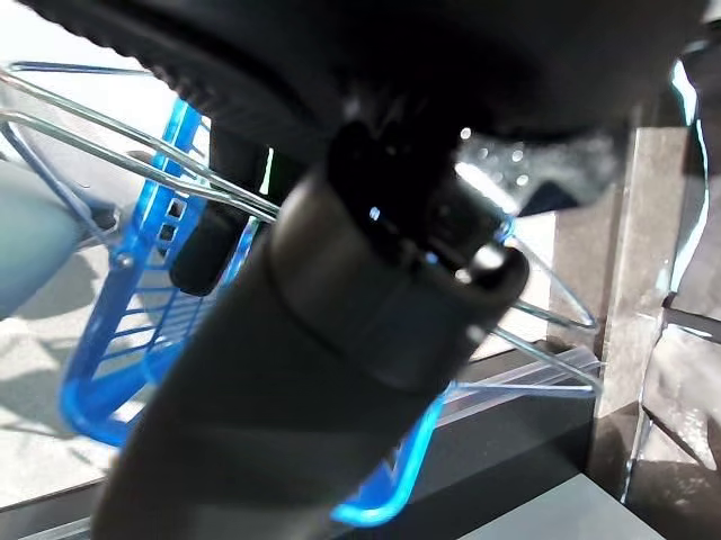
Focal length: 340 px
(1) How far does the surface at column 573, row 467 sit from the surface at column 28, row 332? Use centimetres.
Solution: Approximately 104.8 centimetres
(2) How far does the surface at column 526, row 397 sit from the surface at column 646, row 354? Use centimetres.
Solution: Approximately 35.1 centimetres
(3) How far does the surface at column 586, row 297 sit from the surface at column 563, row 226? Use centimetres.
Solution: Approximately 16.1 centimetres
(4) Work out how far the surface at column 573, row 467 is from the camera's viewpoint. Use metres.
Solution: Approximately 0.770 metres
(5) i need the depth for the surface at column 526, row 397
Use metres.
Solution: Approximately 0.649 metres
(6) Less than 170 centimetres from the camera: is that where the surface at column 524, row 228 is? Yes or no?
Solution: Yes
